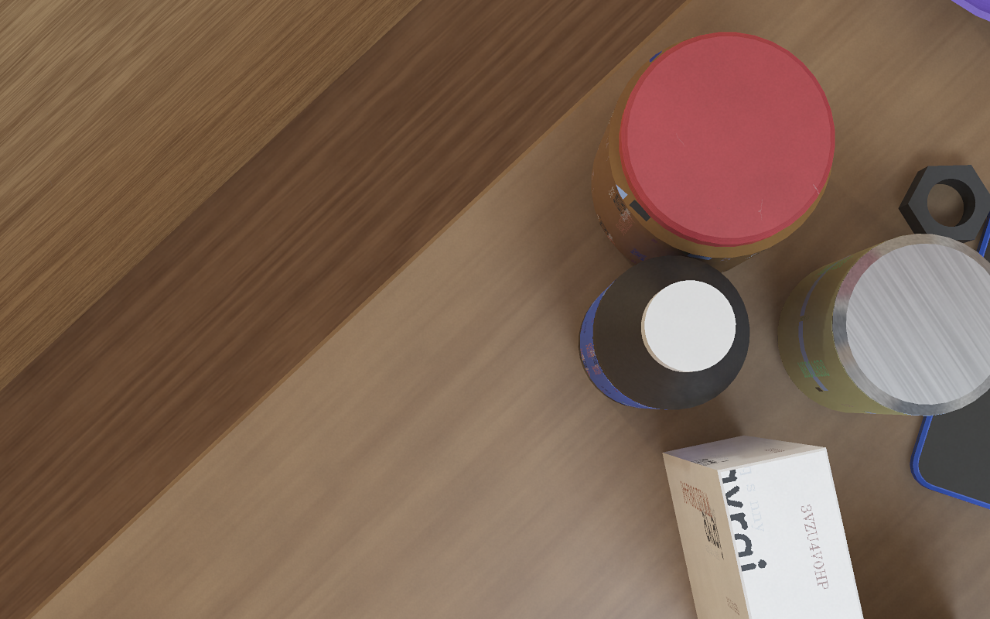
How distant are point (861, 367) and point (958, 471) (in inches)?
5.46

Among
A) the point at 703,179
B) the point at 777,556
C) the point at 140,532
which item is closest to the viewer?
the point at 777,556

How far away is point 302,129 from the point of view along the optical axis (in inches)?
61.82

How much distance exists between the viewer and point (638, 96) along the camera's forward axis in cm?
57.2

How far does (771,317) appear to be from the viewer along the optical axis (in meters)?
0.700

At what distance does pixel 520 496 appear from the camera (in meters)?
0.696

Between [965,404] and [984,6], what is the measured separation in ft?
0.649

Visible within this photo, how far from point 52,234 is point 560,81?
0.539 meters

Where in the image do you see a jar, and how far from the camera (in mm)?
(713, 152), 571 mm

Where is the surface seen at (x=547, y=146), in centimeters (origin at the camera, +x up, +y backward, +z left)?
(7.1, -70.4, -2.3)

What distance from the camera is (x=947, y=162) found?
704 millimetres

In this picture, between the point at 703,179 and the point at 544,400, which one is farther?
the point at 544,400

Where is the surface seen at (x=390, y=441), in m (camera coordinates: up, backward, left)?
(-0.057, -0.697, 0.045)

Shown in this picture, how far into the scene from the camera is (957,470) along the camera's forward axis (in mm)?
688

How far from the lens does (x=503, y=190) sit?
70.3 cm

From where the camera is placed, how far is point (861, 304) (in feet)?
1.897

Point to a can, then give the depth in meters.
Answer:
(892, 329), 0.578 meters

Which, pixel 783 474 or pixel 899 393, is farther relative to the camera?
pixel 899 393

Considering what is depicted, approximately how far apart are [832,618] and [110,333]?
1148 millimetres
